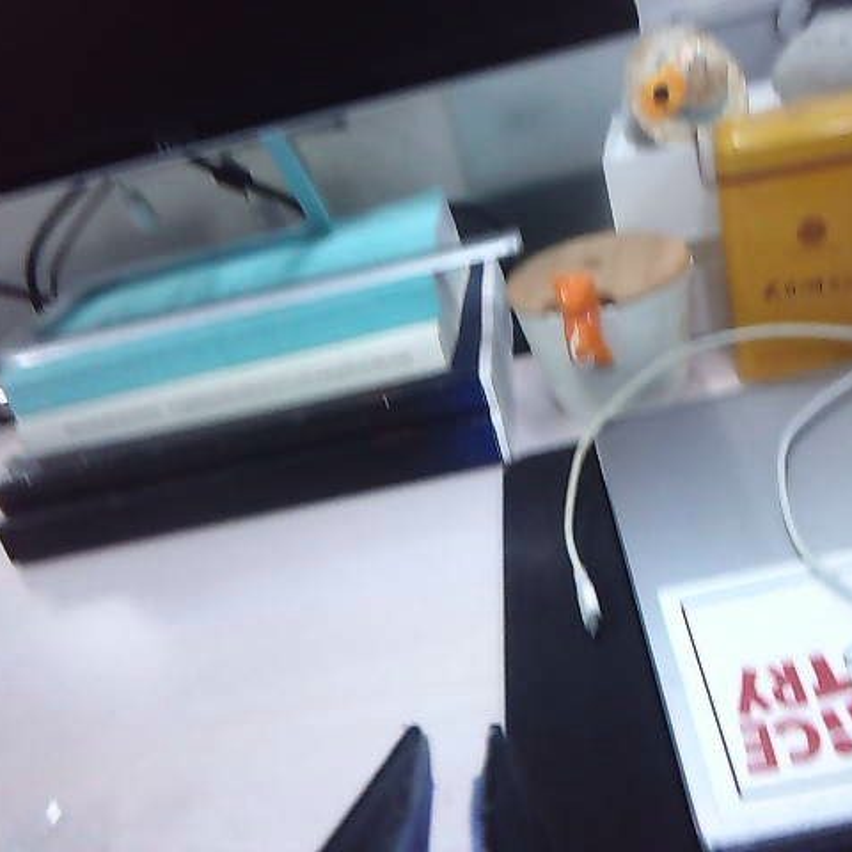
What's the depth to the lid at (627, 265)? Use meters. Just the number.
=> 0.440
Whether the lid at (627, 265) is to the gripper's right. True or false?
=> True
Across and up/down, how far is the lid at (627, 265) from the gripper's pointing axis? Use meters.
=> right 0.051, down 0.075
